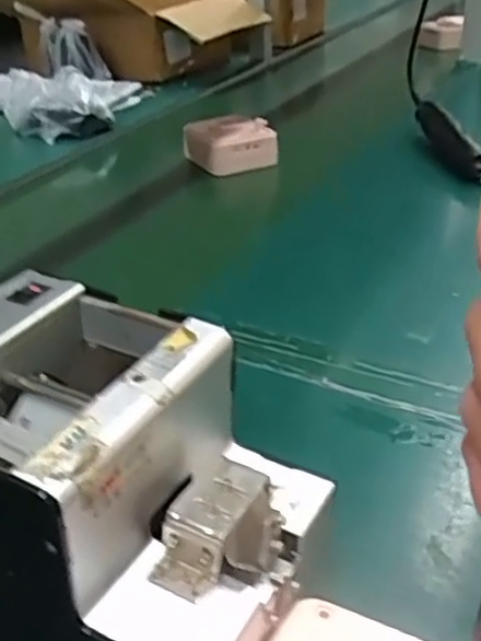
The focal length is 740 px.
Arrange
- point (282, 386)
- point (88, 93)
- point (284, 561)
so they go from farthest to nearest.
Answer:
1. point (88, 93)
2. point (282, 386)
3. point (284, 561)

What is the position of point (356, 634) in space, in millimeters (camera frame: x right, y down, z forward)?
(50, 134, 311)

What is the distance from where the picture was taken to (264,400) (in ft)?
1.764

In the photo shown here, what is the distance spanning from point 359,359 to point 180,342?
27.9 cm

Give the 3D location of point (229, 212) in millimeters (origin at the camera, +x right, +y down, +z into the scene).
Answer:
(-16, -146, 1020)

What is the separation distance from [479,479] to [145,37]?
1.409m

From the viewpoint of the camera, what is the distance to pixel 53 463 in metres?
0.253

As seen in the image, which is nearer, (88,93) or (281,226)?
(281,226)

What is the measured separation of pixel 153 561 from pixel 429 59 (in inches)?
63.99

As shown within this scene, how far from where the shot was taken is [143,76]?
1513 mm

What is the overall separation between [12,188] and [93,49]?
0.583 meters

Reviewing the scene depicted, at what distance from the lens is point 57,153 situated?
1185mm

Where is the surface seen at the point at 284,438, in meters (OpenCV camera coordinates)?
(0.030, 0.081, 0.508)

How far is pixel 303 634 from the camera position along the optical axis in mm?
311

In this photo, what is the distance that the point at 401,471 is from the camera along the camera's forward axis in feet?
1.560

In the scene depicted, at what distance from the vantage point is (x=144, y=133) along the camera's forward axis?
1229mm

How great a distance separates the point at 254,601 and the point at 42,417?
0.118m

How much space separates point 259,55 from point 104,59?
36.1 centimetres

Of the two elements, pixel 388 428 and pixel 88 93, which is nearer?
pixel 388 428

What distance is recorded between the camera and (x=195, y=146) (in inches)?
41.58

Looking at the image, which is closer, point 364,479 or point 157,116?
point 364,479

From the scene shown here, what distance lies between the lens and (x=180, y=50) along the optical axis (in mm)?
1490

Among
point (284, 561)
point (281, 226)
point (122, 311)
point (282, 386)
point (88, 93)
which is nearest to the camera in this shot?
point (284, 561)
